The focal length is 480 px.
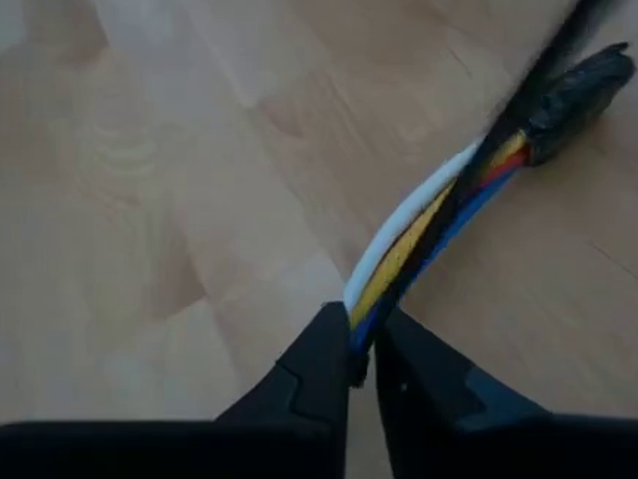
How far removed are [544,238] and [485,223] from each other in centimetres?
1.7

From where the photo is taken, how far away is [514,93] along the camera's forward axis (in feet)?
0.54

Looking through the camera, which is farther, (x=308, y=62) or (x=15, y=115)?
(x=15, y=115)

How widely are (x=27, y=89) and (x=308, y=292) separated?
0.650 ft

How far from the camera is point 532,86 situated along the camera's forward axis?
162mm

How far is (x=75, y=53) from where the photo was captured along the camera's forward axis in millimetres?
245

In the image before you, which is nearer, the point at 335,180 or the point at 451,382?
the point at 451,382

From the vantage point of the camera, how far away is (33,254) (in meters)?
0.19

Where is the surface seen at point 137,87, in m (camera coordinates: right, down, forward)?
(-0.084, -0.070, 0.219)

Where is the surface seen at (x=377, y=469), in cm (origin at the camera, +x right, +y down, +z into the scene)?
(1.5, 6.0, 12.5)

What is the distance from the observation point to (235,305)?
156 millimetres

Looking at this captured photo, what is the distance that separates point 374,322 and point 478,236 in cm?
6.6

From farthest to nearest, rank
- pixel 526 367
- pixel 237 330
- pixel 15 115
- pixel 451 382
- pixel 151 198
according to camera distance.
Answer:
pixel 15 115, pixel 151 198, pixel 237 330, pixel 526 367, pixel 451 382

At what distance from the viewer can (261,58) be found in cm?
20.5

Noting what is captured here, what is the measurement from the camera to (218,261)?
16.6 centimetres

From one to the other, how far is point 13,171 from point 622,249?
0.24 metres

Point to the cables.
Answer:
(432, 229)

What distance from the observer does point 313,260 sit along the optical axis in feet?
0.51
